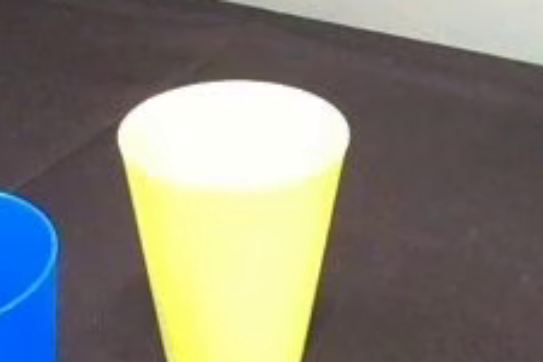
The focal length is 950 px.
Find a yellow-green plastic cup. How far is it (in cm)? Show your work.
Pixel: (235, 160)
Endpoints: (137, 217), (321, 256)
Size in the image = √((321 − 137)² + (256 − 217)²) = 188 px
Physical size ≈ 5.3 cm
Depth = focal length × physical size / size in the image = 950 × 5.3 / 188 = 26.8 cm
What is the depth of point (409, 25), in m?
0.79
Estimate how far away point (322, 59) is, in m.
0.50
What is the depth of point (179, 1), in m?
0.57
